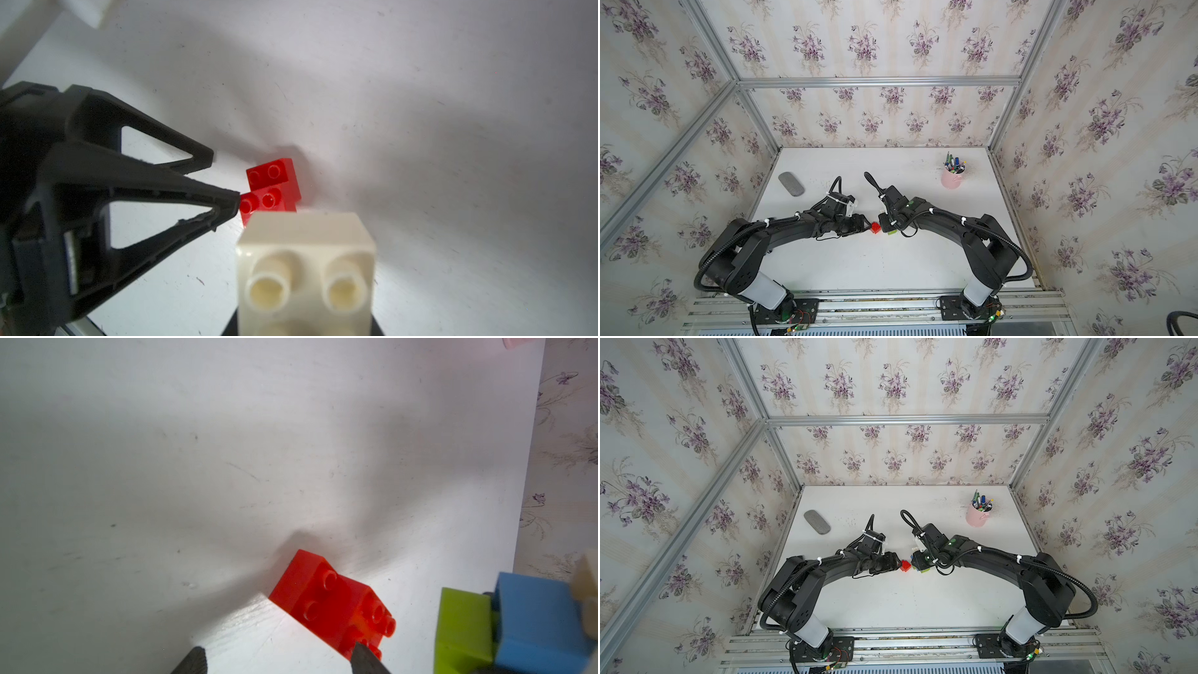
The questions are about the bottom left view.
Query: What tool-frame translation puts the tip on the blue brick at [541, 628] (cm)?
Result: 10.6 right, 1.5 up and 0.1 forward
Query: fingertips to the lime-green brick at [463, 634], forward component along the gripper's axis only (cm)? Leave out the unit.
Result: 1.1
Query: The lime-green brick at [463, 634] on the left side of the tool?
Result: no
